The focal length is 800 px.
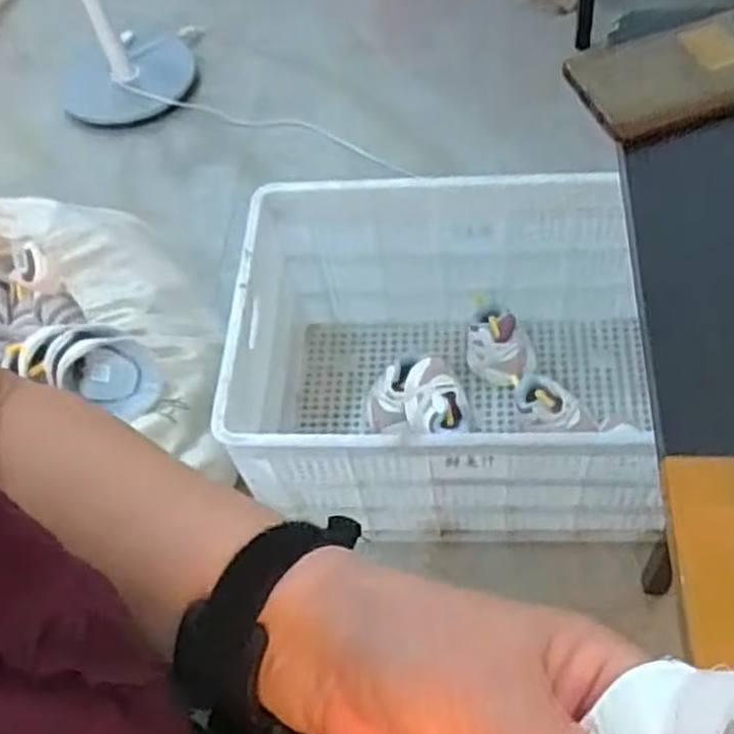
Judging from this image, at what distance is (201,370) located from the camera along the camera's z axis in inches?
42.38

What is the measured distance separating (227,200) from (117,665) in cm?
144.3

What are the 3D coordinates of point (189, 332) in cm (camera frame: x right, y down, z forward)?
(-24.2, -4.4, 113.4)

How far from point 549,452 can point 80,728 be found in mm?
747

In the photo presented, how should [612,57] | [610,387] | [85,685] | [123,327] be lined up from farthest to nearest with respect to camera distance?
1. [610,387]
2. [123,327]
3. [612,57]
4. [85,685]

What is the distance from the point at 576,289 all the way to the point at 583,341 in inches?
3.53

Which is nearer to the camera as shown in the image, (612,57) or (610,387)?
(612,57)

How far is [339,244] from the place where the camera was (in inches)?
47.57

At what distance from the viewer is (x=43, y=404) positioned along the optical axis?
349 mm

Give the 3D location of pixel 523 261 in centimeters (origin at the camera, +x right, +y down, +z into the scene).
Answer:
(23.8, -15.7, 120.7)

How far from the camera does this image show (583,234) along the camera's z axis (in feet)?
3.778

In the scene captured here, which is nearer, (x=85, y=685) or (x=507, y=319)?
(x=85, y=685)

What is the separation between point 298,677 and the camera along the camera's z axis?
0.247m

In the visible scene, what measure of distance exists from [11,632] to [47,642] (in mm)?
10

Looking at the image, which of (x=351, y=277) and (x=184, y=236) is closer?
(x=351, y=277)

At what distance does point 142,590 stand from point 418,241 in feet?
3.162

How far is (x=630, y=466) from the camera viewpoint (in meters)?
0.930

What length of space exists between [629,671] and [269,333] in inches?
40.86

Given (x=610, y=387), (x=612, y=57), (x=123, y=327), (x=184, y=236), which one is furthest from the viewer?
(x=184, y=236)

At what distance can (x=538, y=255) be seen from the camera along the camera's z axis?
1.192m

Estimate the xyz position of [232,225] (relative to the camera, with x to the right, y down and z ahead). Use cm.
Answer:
(-25.1, -26.5, 158.6)

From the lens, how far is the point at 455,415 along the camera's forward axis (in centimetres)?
114.8

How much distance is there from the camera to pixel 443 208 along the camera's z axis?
1135 mm
